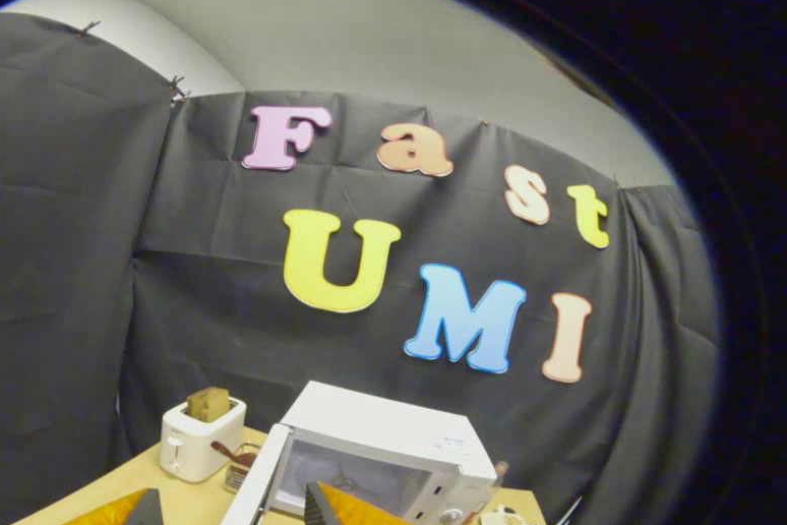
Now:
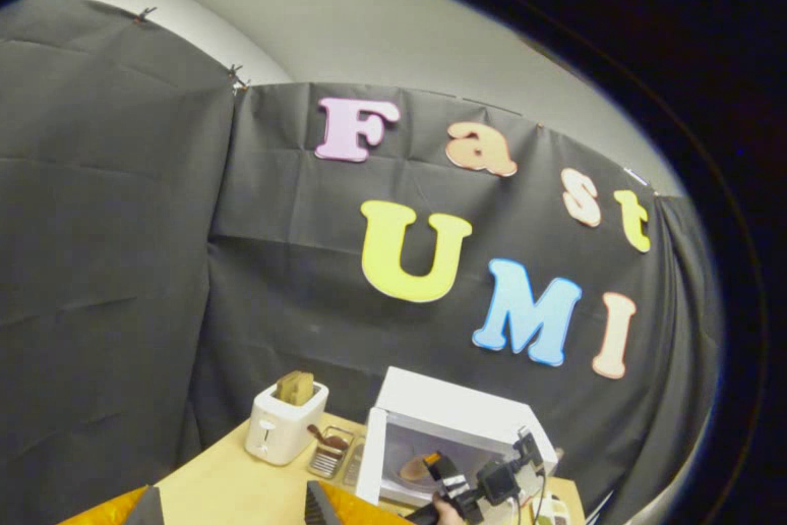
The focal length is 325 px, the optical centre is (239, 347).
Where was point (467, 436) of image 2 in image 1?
[383, 453]
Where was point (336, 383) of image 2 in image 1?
[258, 398]
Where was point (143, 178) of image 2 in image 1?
[66, 194]
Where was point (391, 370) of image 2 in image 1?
[311, 385]
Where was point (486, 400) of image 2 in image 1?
[412, 413]
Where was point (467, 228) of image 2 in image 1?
[395, 233]
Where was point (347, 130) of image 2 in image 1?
[276, 138]
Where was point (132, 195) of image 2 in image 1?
[54, 211]
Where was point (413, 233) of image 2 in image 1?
[337, 241]
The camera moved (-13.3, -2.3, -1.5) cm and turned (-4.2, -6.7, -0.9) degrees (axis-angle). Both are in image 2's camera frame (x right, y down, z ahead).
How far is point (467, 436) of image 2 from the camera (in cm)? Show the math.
In image 1: (383, 453)
Lens distortion: too large to triangulate
Depth by eye ≈ 49.5 cm
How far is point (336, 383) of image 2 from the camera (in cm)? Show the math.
In image 1: (258, 398)
Lens distortion: small
Corrected for the turn = (258, 398) rotated by (4.2, 6.7, 0.9) degrees = (296, 375)
Shift in x = 296 - 336 = -40 px
Pixels from centre = 296 - 239 = 57 px
Depth = (focal length × move right - pixels from centre × move ahead) / shift = (325 × (-13.3) - 57 × (-1.5)) / (-40) = (-4322.5 - (-85.5)) / (-40) = -4237 / (-40) = 105.9 cm
